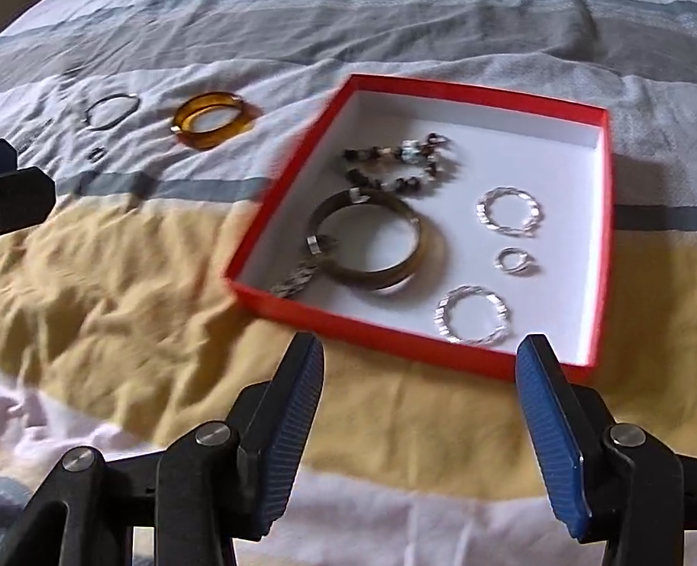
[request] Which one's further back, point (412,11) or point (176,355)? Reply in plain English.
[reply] For point (412,11) versus point (176,355), the deeper object is point (412,11).
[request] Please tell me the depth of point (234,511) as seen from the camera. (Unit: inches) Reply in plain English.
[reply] In this image, the depth of point (234,511) is roughly 2.8 inches.
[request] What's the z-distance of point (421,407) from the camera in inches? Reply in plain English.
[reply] Point (421,407) is at a depth of 9.1 inches.
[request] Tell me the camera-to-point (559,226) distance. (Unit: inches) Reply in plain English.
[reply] From the lens, point (559,226) is about 11.1 inches away.
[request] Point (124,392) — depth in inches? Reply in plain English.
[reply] The range from the camera to point (124,392) is 9.9 inches.
